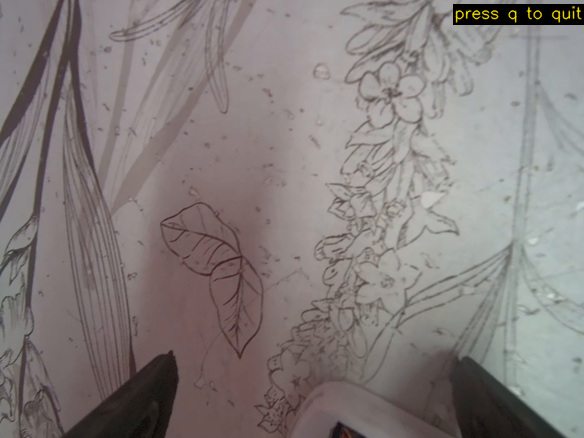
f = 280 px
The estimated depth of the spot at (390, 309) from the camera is 10.1 centimeters.
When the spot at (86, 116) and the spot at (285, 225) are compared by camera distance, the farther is the spot at (86, 116).
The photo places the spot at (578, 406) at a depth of 8.2 centimeters.
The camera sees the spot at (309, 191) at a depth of 10.8 centimeters.
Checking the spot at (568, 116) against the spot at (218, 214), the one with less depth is the spot at (568, 116).
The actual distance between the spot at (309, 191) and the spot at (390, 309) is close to 5.0 centimeters.
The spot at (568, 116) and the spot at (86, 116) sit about 19.7 centimeters from each other.
